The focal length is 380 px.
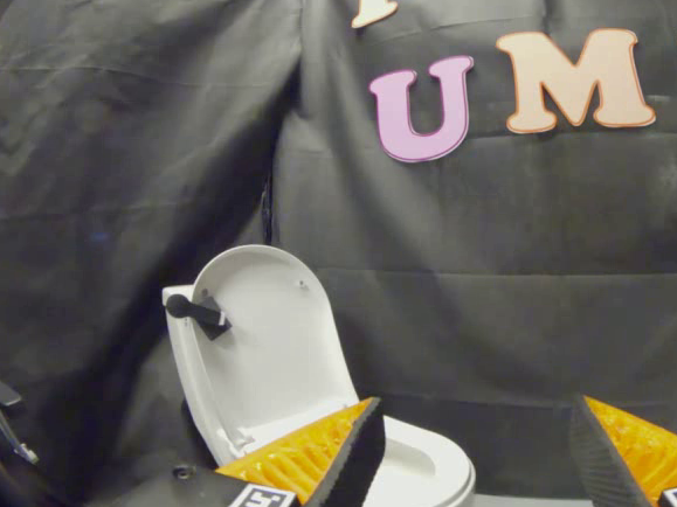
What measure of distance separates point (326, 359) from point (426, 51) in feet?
2.979

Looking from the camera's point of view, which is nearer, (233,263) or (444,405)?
(233,263)

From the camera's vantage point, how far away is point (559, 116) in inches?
27.11

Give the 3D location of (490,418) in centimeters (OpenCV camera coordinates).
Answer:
(34.8, 48.5, 82.9)

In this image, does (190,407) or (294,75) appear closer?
(190,407)

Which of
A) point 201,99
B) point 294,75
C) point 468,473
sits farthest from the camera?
point 294,75

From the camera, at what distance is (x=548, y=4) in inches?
26.35

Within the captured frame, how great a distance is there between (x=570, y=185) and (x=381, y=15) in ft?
2.679

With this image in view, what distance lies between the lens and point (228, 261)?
72.6 cm

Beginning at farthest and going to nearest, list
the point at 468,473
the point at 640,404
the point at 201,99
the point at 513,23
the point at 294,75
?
the point at 294,75 → the point at 201,99 → the point at 513,23 → the point at 640,404 → the point at 468,473

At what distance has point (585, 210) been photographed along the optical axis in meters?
0.684

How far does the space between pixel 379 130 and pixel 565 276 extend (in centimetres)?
63.8

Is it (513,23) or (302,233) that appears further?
(302,233)

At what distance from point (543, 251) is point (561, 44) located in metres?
0.584

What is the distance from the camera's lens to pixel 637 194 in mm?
610

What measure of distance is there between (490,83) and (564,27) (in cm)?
26.2

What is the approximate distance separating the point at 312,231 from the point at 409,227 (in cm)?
30.0

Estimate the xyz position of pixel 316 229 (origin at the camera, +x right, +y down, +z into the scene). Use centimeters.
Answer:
(-6.6, -7.7, 109.7)

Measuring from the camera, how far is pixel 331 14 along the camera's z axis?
1.072m

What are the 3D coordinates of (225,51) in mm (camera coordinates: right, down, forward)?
(-418, -673, 992)

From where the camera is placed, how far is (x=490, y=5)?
752 mm

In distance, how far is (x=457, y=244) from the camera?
2.845 ft

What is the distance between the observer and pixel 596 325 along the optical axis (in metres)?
0.677
